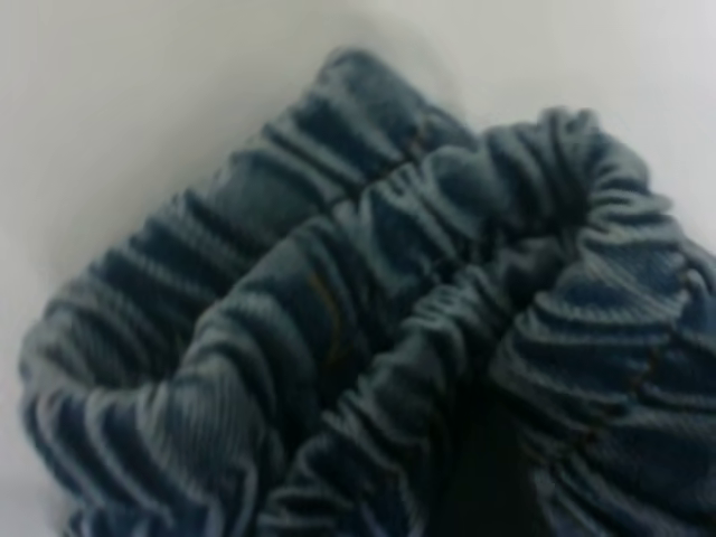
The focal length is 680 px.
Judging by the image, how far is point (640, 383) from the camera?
11.2 centimetres

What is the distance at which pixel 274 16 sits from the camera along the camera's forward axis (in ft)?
0.498

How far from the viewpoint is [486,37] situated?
156 millimetres

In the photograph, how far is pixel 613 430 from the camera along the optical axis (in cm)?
10.7

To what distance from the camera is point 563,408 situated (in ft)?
0.380
